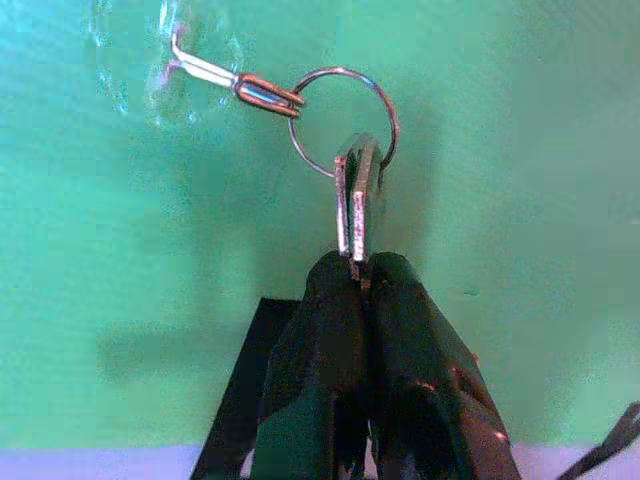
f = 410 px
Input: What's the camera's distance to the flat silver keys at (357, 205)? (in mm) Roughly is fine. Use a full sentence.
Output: The camera sees the flat silver keys at (357, 205) at a depth of 79mm.
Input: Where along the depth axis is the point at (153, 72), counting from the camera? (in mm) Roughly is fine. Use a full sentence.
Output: As far as I can tell, the point at (153, 72) is 82mm from the camera.
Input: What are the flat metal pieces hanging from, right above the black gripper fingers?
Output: A thin metal ring
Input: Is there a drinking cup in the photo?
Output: No, there is no drinking cup in view.
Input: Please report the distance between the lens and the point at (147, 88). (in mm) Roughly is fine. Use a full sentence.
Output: Measured from the camera, the point at (147, 88) is 83mm away.
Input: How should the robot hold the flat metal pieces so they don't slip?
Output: Pinch them firmly by their flat faces and move slowly without twisting.
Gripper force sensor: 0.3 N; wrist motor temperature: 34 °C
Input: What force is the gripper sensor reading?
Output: 0.3 N
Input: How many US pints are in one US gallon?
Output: 8 pints
